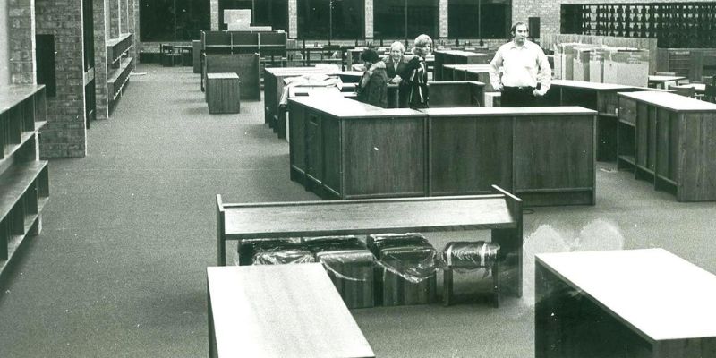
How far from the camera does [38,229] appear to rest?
912cm

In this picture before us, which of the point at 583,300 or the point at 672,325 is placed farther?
the point at 583,300

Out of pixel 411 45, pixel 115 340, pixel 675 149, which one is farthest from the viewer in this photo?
pixel 411 45

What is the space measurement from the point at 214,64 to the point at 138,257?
1440 centimetres

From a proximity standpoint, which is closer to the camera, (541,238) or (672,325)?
(672,325)

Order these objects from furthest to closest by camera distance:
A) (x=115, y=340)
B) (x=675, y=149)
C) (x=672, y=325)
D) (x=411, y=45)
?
(x=411, y=45), (x=675, y=149), (x=115, y=340), (x=672, y=325)

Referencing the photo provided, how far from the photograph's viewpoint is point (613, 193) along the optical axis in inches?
427

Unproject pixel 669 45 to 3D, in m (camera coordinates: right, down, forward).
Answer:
(6.51, -2.80, 23.92)

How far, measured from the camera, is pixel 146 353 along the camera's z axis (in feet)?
19.6

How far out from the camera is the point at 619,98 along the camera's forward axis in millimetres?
12242

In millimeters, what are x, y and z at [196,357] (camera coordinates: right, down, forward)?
(-830, 917, 5867)

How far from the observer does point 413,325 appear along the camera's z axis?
6488 mm

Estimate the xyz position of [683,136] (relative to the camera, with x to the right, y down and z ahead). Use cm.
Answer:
(292, -38, 1027)

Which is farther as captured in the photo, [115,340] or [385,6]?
[385,6]

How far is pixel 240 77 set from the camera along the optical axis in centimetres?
2264

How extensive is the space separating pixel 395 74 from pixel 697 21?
42.0 feet

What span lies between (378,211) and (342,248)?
13.5 inches

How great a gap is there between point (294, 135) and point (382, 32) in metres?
23.8

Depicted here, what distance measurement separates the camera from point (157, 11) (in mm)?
35094

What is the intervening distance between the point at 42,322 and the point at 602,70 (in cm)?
1069

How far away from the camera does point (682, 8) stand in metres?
24.1

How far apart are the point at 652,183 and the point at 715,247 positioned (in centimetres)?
311

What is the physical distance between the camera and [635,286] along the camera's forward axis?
4531mm
